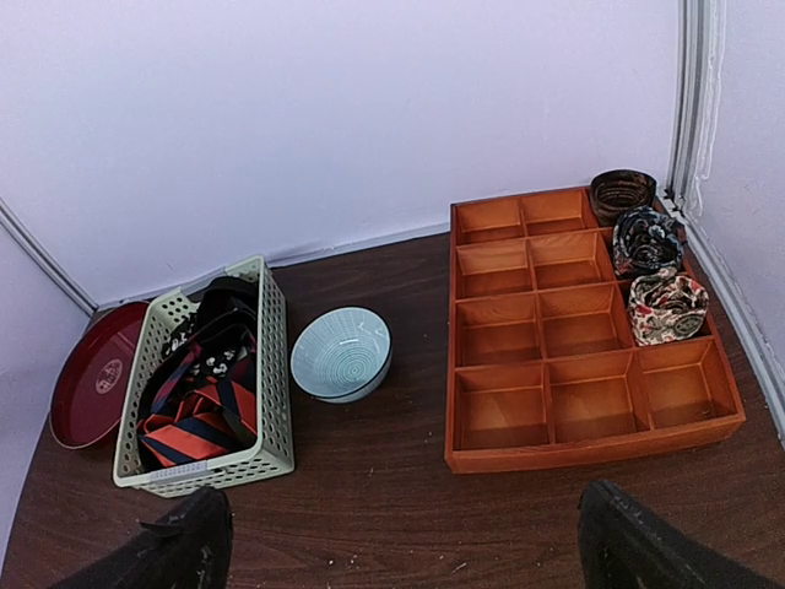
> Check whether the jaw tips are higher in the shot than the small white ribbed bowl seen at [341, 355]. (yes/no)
no
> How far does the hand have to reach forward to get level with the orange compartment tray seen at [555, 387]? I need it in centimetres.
25.4
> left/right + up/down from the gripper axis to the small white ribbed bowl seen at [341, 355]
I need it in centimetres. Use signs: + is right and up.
-6.6, -16.4
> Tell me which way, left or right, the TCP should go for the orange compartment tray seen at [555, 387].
right
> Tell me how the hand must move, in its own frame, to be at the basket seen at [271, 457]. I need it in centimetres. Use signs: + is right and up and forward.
-12.2, -20.3, 21.0
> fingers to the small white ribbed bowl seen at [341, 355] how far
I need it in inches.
15.0
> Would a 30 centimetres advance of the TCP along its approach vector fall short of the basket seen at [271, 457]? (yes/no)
no
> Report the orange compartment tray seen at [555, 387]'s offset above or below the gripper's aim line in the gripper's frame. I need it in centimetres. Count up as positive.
-15.3
